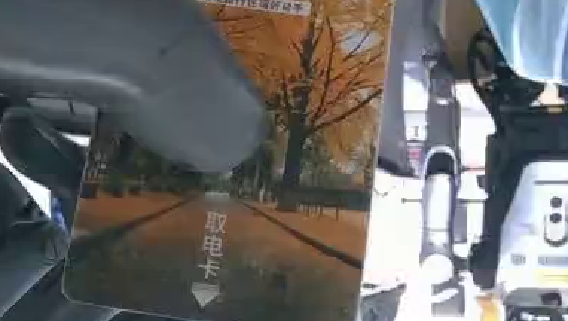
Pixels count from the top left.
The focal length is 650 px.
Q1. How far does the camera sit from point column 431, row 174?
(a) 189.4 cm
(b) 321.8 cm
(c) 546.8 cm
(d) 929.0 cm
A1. (a) 189.4 cm

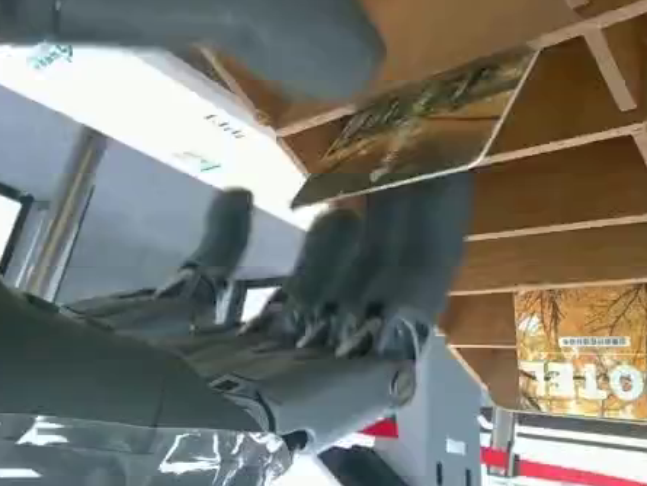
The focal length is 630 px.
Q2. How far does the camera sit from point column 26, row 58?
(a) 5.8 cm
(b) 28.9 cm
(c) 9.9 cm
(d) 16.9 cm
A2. (b) 28.9 cm

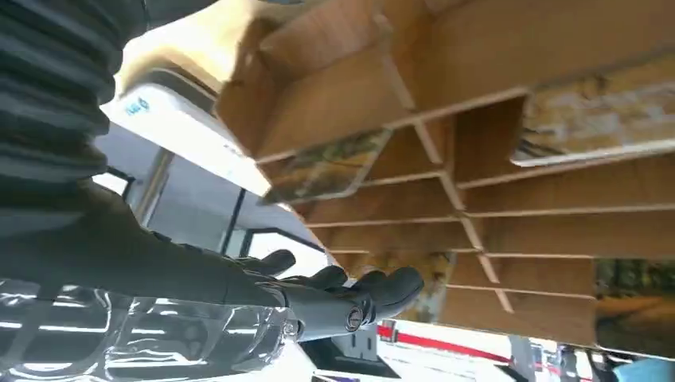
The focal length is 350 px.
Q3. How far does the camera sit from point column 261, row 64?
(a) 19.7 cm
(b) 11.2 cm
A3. (a) 19.7 cm

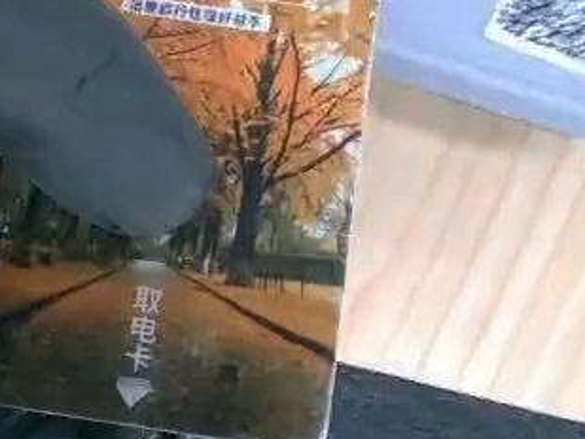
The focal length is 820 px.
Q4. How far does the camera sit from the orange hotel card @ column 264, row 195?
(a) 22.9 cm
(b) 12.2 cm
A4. (b) 12.2 cm

